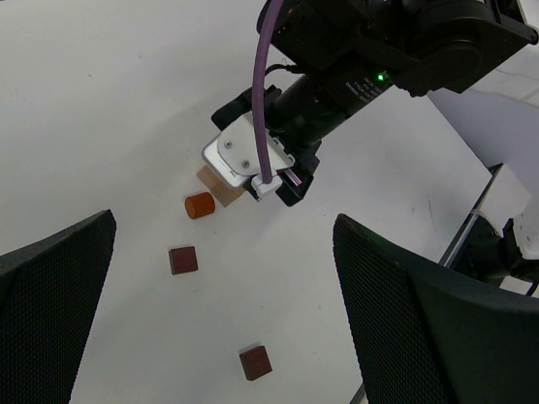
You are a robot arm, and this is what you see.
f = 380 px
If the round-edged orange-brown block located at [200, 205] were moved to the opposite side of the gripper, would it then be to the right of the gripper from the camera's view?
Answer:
yes
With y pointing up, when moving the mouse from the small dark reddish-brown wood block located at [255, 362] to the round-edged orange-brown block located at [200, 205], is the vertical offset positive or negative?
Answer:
positive
